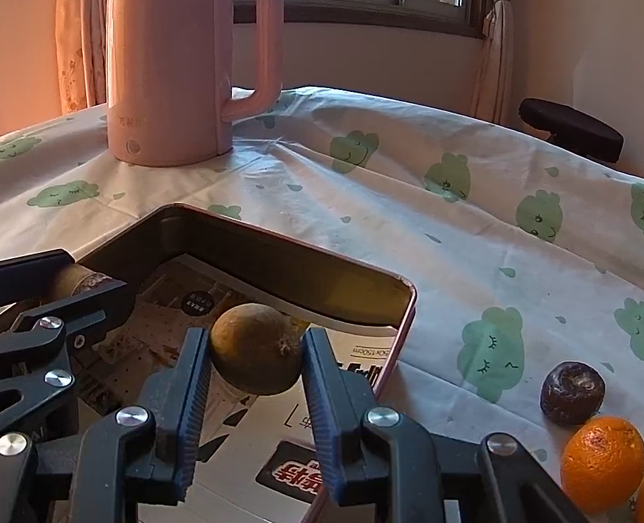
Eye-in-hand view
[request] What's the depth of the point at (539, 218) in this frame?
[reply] about 32.2 cm
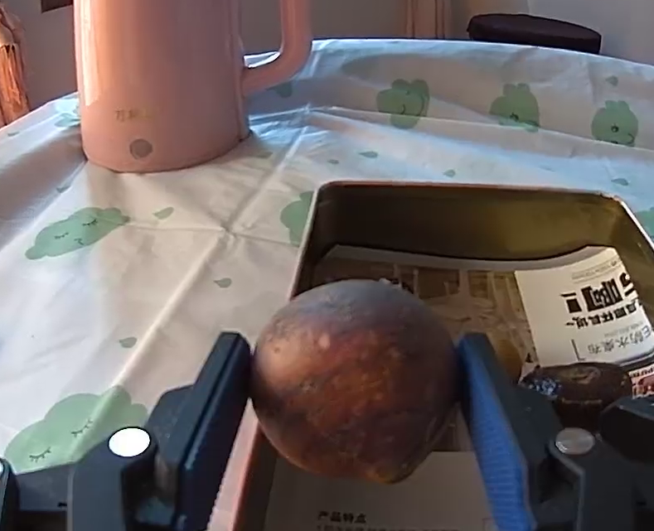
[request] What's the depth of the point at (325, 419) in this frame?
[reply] about 10.0 cm
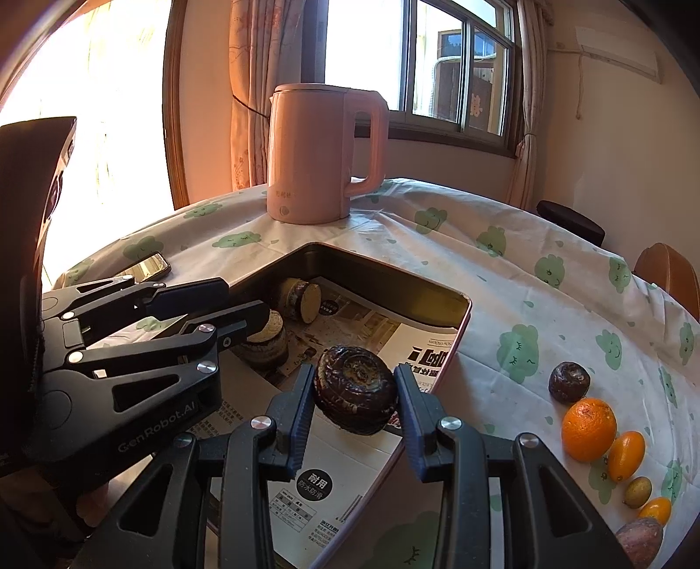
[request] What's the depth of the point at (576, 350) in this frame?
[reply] about 19.7 cm
